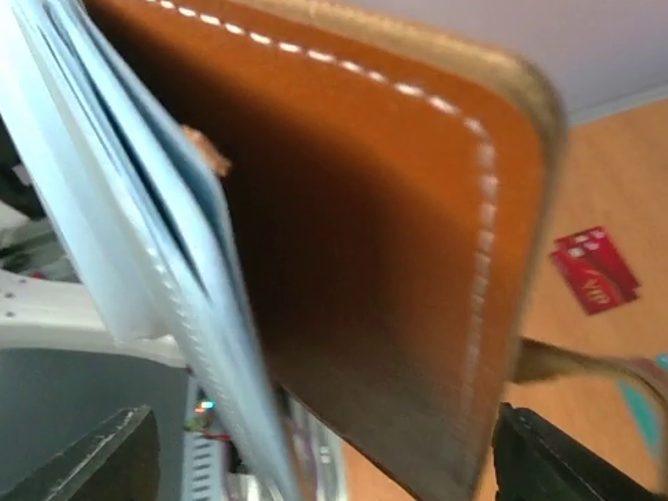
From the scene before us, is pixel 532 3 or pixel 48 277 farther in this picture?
pixel 48 277

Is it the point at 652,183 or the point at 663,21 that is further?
the point at 663,21

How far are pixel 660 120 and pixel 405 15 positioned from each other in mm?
334

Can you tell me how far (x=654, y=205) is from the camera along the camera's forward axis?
58.7 cm

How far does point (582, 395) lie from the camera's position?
496 mm

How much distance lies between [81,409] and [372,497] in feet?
1.250

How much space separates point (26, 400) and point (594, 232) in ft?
2.371

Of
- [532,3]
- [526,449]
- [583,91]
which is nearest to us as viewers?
[526,449]

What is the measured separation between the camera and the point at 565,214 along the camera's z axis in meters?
0.615

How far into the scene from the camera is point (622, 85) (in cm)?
72.8

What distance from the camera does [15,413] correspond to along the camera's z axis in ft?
2.240

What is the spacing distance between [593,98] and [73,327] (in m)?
0.698

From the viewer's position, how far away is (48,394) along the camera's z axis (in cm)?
68.4

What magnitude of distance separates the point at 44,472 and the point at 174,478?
1.824 ft

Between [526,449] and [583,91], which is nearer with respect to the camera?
[526,449]

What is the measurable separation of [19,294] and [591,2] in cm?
68.4

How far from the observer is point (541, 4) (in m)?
0.629

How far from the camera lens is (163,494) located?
22.02 inches

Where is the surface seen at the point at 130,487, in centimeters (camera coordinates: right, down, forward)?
(-3.3, 3.9, 8.7)

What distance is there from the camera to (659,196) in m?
0.592

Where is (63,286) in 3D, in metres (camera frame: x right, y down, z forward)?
(-0.237, 0.031, 0.466)

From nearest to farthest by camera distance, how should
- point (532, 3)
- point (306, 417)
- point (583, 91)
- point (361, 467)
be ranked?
point (361, 467) → point (306, 417) → point (532, 3) → point (583, 91)

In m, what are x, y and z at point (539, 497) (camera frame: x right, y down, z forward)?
(0.031, 0.037, 0.081)
